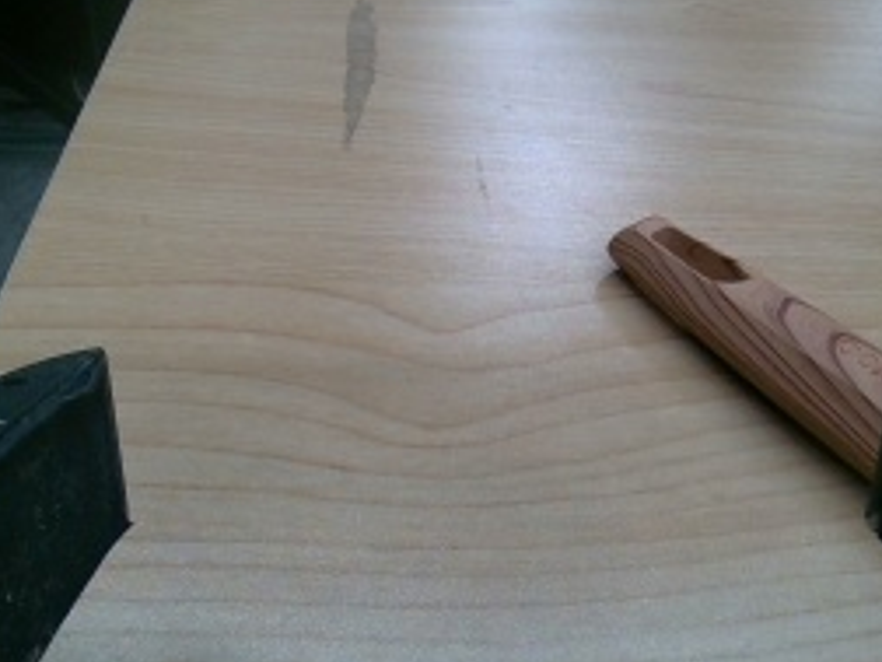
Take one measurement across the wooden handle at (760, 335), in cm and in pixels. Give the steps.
Physical size ≈ 1.9 cm
Endpoints: (735, 366), (793, 296)
Apparent size = √((793 − 735)² + (366 − 296)²) = 91 px
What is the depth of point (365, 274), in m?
0.171
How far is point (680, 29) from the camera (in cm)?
26.4
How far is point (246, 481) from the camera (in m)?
0.134
